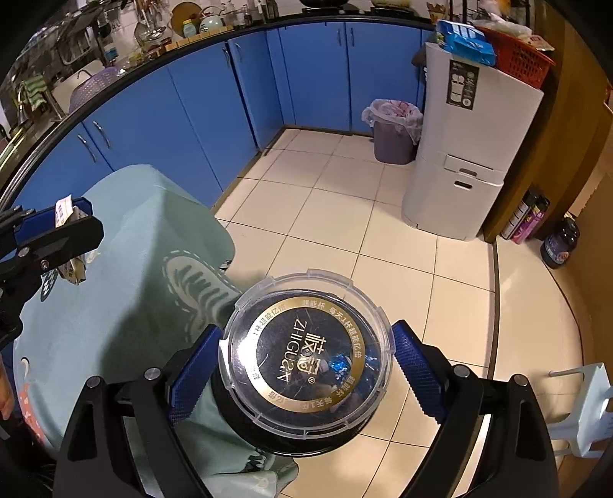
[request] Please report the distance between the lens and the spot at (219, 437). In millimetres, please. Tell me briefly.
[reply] From the viewpoint of this photo, the spot at (219, 437) is 226 mm away.
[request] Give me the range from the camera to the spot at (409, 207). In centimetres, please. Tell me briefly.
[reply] The camera sees the spot at (409, 207) at a depth of 87.6 cm.
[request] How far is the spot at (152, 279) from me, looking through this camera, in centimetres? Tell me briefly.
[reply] In this image, the depth of the spot at (152, 279) is roughly 19.7 cm.
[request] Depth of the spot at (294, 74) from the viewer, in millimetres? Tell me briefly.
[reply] The distance between the lens and the spot at (294, 74) is 1056 mm.
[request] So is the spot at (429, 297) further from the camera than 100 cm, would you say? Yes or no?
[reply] no
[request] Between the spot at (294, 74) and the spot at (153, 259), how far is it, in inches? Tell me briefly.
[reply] Going straight from the spot at (153, 259) to the spot at (294, 74) covers 54.1 in.
